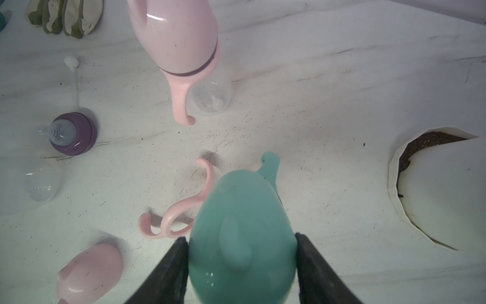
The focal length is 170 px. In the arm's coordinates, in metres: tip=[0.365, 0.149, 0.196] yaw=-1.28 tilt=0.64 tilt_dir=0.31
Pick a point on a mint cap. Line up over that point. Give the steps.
Mint cap: at (242, 205)
Going straight down, the gripper lands at: (241, 245)
Error right in the image: about 0.001 m
Error up in the image: about 0.022 m
Image right, in the arm's axes = (cos(yaw), sin(yaw)) = (cos(-1.28), sin(-1.28)) = (0.287, -0.958)
Image up, in the arm's axes = (-sin(yaw), cos(yaw)) = (0.958, 0.287)
Move = error right * image right + error up * image up = 0.001 * (0.287, -0.958) + 0.022 * (0.958, 0.287) = (0.021, 0.005) m
New position = tip + move = (0.365, 0.149) + (0.021, 0.005) = (0.386, 0.154) m
Distance to move = sqrt(0.021^2 + 0.005^2) = 0.022 m
Already lined up (within 0.02 m)? 0.022 >= 0.02, so no
